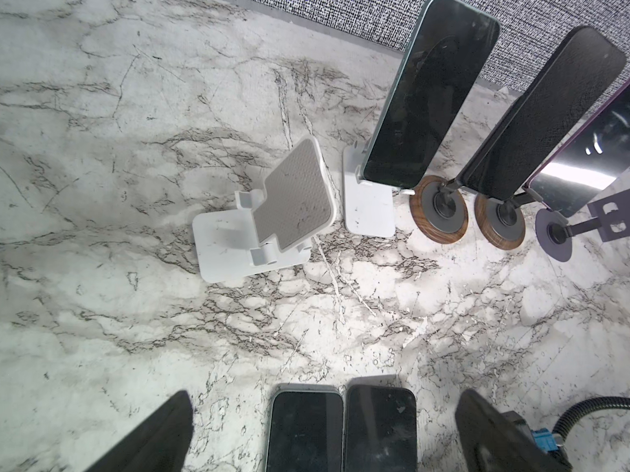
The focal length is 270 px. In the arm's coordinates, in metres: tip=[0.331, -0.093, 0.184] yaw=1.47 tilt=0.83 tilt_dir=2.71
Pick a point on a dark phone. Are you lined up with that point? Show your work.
Dark phone: at (587, 62)
Spot straight below the gripper: (257, 368)
Gap right in the picture ≈ 0.242 m
Gap up in the picture ≈ 0.237 m
Picture right, in the arm's axes = (cos(yaw), sin(yaw)) = (cos(1.47), sin(1.47)) = (0.101, 0.995)
Picture up, in the arm's axes = (-sin(yaw), cos(yaw)) = (-0.995, 0.101)
Move = gap right * picture right + gap up * picture up = 0.242 * (0.101, 0.995) + 0.237 * (-0.995, 0.101) = (-0.211, 0.265) m
Goal = tip + move = (0.331, -0.093) + (-0.211, 0.265) = (0.120, 0.172) m
Length of the move = sqrt((-0.211)^2 + 0.265^2) = 0.339 m
Lined up (within 0.02 m)? 0.339 >= 0.02, so no
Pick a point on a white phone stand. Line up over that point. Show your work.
White phone stand: at (297, 200)
Spot straight below the gripper: (257, 368)
Gap right in the picture ≈ 0.009 m
Gap up in the picture ≈ 0.116 m
Picture right, in the arm's axes = (cos(yaw), sin(yaw)) = (cos(1.47), sin(1.47)) = (0.101, 0.995)
Picture up, in the arm's axes = (-sin(yaw), cos(yaw)) = (-0.995, 0.101)
Move = gap right * picture right + gap up * picture up = 0.009 * (0.101, 0.995) + 0.116 * (-0.995, 0.101) = (-0.115, 0.021) m
Goal = tip + move = (0.331, -0.093) + (-0.115, 0.021) = (0.216, -0.072) m
Length of the move = sqrt((-0.115)^2 + 0.021^2) = 0.117 m
Lined up before moving (within 0.02 m)? 0.117 >= 0.02, so no
